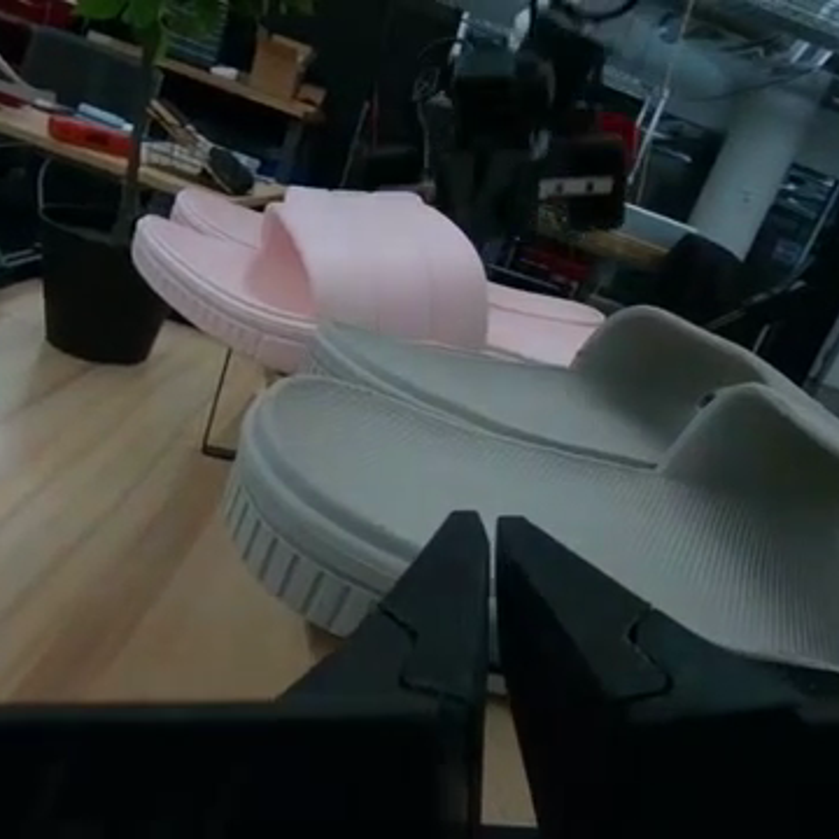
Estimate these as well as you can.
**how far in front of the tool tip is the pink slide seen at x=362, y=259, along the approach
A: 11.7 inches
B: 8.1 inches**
B

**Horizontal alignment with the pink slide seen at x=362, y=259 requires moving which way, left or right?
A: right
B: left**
B

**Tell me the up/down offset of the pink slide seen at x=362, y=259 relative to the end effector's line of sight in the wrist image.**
0.6 inches up

